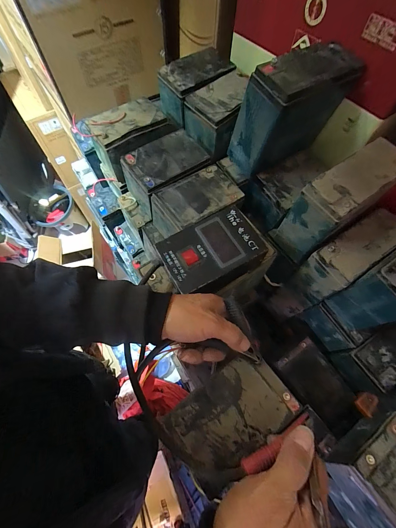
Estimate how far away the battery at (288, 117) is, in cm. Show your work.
Opposite edges: (338, 44), (241, 172)
Actual size ≈ 29.0 cm
Size in the image = √((338 - 241)² + (172 - 44)²) = 161 px
Focal length ≈ 250 px
Distance = focal length × actual size / size in the image = 250 × 29.0 / 161 = 45.0 cm
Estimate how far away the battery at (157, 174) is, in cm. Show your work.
Opposite edges: (131, 195), (191, 138)
Actual size ≈ 17.4 cm
Size in the image = √((191 - 131)² + (195 - 138)²) = 83 px
Distance = focal length × actual size / size in the image = 250 × 17.4 / 83 = 52.4 cm
